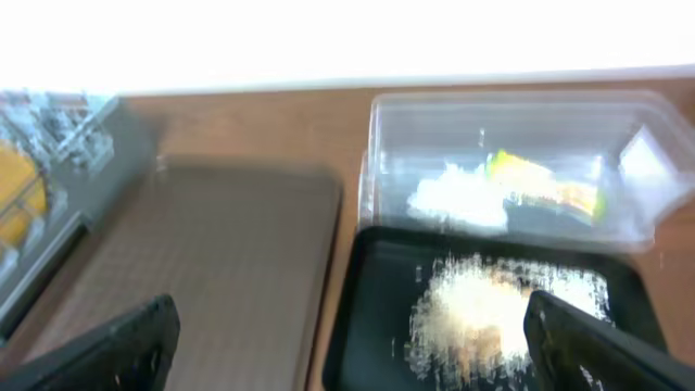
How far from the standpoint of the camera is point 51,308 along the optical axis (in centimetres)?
37.3

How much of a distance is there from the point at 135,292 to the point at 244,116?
316 mm

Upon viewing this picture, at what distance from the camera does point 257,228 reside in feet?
1.408

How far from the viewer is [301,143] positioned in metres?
0.527

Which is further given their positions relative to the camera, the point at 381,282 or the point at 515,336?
the point at 381,282

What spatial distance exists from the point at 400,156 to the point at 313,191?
125 millimetres

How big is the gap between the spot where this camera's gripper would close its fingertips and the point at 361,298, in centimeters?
27.8

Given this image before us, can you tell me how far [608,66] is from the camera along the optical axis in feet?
1.962

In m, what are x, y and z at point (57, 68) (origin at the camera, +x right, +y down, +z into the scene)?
(-0.534, -0.232, 0.649)

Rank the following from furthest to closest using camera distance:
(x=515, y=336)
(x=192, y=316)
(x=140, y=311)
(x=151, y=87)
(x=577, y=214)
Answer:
1. (x=151, y=87)
2. (x=577, y=214)
3. (x=192, y=316)
4. (x=515, y=336)
5. (x=140, y=311)

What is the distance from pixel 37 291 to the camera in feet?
1.241

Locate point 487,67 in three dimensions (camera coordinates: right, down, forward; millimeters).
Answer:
(248, -219, 610)

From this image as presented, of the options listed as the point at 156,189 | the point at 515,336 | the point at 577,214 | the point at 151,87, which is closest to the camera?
the point at 515,336

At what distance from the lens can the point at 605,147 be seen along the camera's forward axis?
441 mm

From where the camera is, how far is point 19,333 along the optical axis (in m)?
0.356

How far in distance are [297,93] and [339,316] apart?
409mm

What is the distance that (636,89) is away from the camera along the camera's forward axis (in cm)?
55.4

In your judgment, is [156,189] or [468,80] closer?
[156,189]

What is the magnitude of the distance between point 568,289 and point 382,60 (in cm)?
44.5

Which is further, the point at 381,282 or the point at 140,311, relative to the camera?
the point at 381,282

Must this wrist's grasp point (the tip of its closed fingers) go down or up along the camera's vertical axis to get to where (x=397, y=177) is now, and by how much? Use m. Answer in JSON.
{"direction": "up", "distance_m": 0.056}

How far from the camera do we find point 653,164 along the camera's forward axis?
1.208 ft

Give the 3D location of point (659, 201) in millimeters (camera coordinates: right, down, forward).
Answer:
(321, 8, 355)

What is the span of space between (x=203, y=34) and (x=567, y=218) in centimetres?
60.2

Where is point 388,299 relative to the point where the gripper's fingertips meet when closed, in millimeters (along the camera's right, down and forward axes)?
(45, 73, 265)

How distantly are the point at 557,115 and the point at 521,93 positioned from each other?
0.567 ft

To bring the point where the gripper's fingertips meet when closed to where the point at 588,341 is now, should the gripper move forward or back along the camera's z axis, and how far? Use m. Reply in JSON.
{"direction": "back", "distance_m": 0.024}
